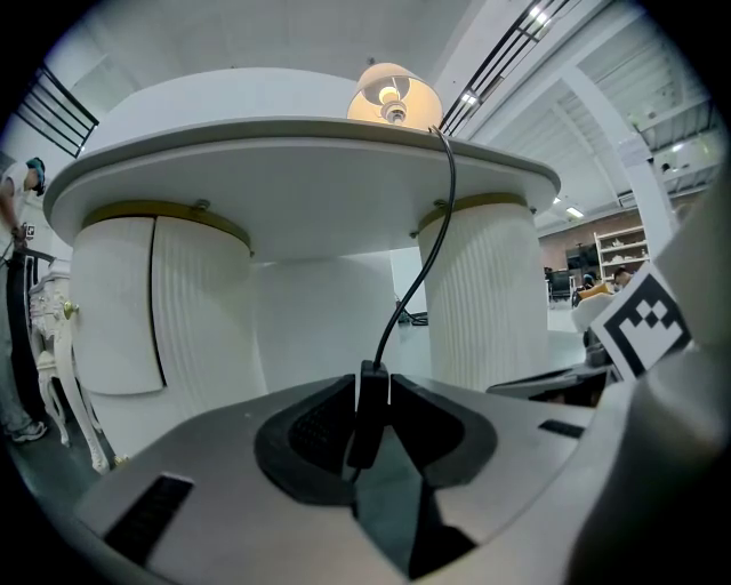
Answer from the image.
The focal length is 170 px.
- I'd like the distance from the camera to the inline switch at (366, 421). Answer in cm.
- 8.9 centimeters
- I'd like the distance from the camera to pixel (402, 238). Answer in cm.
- 49.5 centimeters
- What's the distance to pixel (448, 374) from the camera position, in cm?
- 32.1 centimeters
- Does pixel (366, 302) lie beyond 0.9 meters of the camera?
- Nope
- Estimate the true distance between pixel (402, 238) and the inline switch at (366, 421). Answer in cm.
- 48.0 centimeters
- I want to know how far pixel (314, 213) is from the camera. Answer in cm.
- 29.1 centimeters
